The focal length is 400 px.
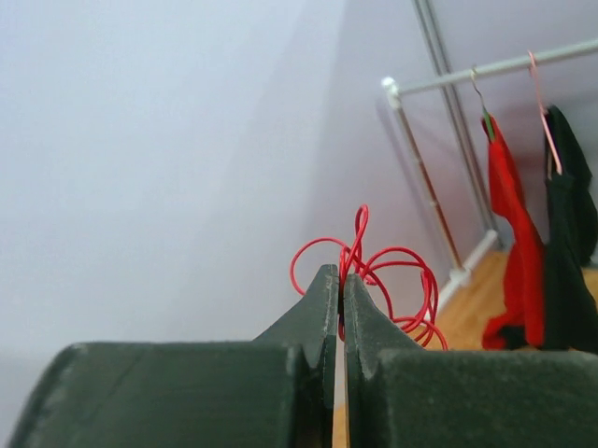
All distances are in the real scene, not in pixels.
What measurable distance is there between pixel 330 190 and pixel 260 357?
2.611ft

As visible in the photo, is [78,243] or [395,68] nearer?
[78,243]

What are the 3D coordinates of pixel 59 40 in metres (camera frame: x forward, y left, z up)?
(0.563, 0.312, 0.240)

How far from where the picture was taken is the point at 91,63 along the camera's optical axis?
1.920ft

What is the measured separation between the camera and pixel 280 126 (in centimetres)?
74.9

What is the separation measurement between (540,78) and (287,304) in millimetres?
679

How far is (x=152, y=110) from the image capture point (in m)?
0.635

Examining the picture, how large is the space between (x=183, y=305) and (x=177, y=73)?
37.2 centimetres

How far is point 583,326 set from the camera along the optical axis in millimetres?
573

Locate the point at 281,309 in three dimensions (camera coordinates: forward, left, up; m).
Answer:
(0.795, 0.032, -0.167)

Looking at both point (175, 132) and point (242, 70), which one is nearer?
point (175, 132)

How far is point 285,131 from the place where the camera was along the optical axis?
756 millimetres

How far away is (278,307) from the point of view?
79.1 centimetres

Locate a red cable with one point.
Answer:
(390, 281)

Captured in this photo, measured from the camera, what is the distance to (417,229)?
97.5 centimetres

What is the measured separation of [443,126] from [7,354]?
3.093ft

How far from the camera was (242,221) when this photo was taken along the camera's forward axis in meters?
0.732

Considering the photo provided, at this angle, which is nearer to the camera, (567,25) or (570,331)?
(570,331)
